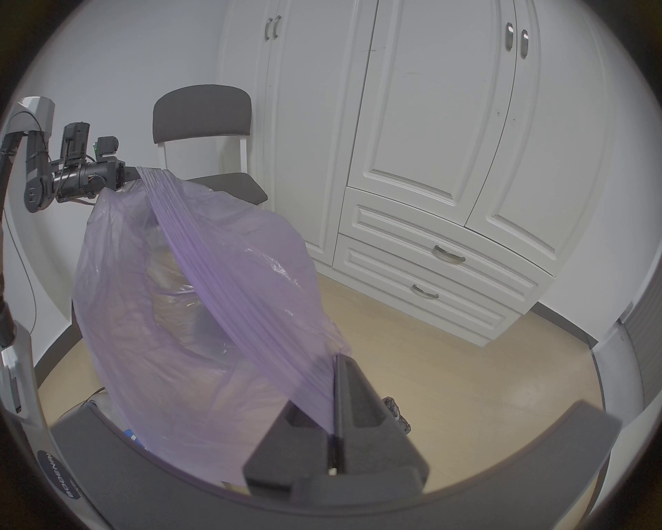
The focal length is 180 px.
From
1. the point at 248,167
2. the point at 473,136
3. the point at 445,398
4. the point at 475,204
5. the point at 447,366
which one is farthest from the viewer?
the point at 248,167

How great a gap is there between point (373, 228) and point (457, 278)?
13.44 inches

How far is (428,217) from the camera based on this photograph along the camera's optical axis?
1.622 ft

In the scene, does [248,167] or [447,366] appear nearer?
[447,366]

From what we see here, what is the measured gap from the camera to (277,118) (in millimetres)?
546

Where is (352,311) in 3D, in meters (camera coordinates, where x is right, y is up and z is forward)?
(0.094, -0.191, 0.728)

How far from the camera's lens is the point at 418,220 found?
1.684 ft

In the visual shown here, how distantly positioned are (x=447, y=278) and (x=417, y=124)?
50.0cm

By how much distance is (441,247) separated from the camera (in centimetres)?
51.8

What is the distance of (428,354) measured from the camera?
1.964 feet

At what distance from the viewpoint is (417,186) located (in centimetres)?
47.3

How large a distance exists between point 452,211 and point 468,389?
0.642 m

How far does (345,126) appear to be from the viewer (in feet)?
1.538

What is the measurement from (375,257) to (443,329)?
0.448m

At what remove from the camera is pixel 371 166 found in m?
0.504

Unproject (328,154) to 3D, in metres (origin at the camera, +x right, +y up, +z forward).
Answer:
(-0.005, 0.374, 0.544)

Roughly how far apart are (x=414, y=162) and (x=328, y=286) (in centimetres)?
60.3

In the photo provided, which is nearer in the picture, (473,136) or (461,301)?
(473,136)

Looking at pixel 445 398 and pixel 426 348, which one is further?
pixel 426 348

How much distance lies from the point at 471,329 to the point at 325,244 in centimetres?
72.3

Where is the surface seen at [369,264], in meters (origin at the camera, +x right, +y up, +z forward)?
(0.154, 0.004, 0.703)

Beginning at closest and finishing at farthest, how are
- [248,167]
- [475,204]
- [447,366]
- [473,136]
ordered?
[473,136] → [475,204] → [447,366] → [248,167]

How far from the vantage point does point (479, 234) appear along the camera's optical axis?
44.2 cm
